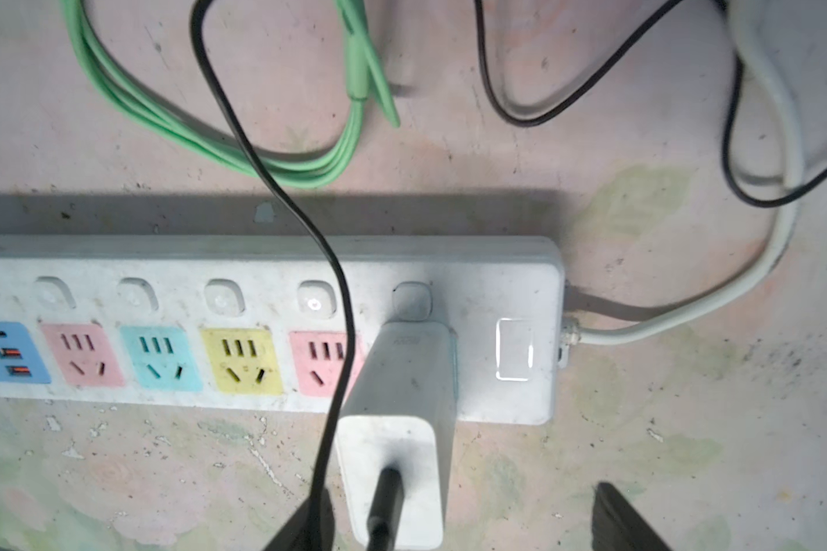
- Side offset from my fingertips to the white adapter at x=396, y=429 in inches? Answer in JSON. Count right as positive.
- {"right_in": -0.7}
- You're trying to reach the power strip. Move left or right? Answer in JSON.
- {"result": "left"}
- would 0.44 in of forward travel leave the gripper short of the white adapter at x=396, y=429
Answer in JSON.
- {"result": true}
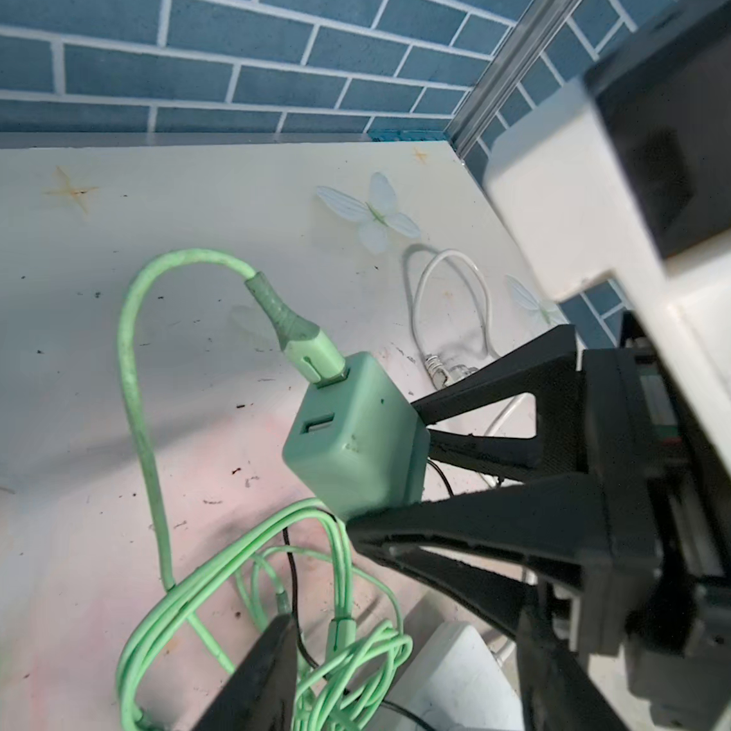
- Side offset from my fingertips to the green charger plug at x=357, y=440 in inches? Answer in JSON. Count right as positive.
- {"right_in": -0.5}
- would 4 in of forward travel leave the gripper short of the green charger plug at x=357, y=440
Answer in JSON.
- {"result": false}
